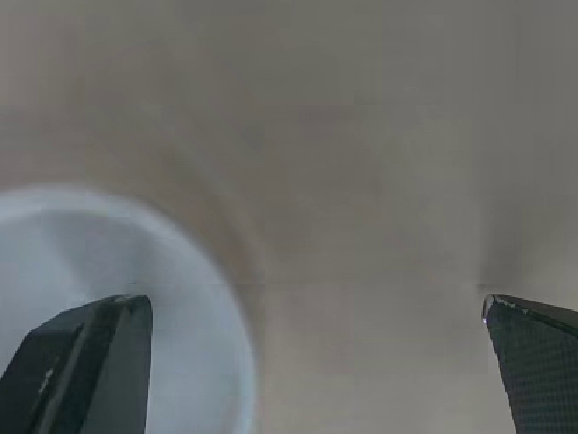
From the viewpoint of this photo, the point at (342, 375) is 3.8 inches away.
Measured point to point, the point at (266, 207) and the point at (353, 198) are 0.6 inches apart.
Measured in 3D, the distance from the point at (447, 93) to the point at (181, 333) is 2.4 inches.
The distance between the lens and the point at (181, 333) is 3.8 inches.
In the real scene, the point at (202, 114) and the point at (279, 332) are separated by 1.6 inches, point to point.
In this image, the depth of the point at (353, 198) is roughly 3.8 inches.
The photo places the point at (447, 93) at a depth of 3.8 inches.
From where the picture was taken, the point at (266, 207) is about 3.7 inches away.
